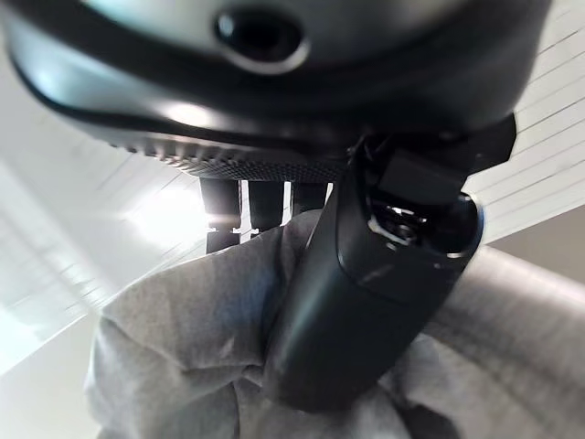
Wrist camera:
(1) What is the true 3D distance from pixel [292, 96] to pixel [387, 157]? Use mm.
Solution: 24 millimetres
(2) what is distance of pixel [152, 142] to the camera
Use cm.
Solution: 6.5 centimetres
